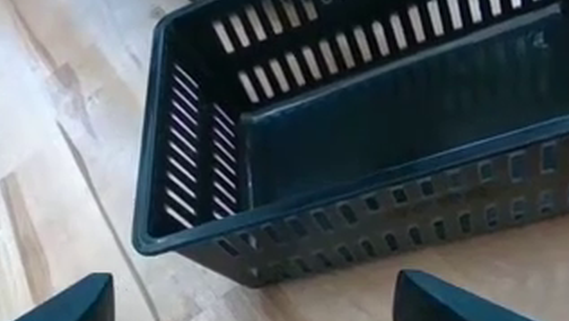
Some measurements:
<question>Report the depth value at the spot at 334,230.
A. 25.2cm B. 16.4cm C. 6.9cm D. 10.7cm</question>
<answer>B. 16.4cm</answer>
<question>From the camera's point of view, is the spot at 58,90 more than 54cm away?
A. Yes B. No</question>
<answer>B. No</answer>
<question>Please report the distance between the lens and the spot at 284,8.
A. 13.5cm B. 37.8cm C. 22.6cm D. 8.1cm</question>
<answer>C. 22.6cm</answer>
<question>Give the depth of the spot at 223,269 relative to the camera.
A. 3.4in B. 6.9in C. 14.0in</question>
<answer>B. 6.9in</answer>
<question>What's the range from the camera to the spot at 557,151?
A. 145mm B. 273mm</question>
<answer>A. 145mm</answer>
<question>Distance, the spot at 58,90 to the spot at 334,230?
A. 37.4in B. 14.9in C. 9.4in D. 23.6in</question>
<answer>C. 9.4in</answer>
